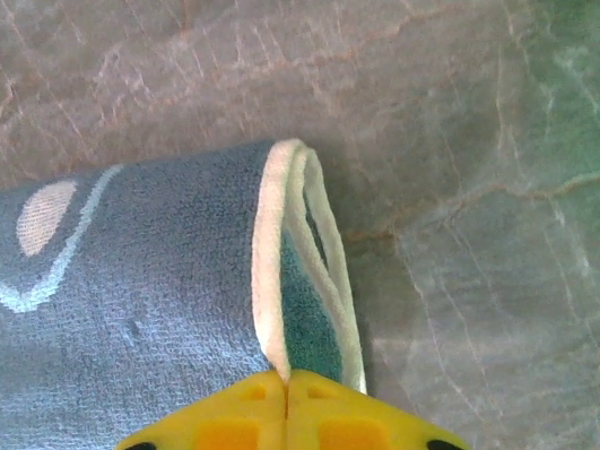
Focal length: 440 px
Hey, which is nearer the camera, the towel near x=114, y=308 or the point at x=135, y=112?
The towel near x=114, y=308
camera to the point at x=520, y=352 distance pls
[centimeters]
13.1 centimeters
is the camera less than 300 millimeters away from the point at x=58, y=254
Yes
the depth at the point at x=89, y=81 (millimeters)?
153 millimeters
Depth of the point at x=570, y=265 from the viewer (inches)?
4.8 inches
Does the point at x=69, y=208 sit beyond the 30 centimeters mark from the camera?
No
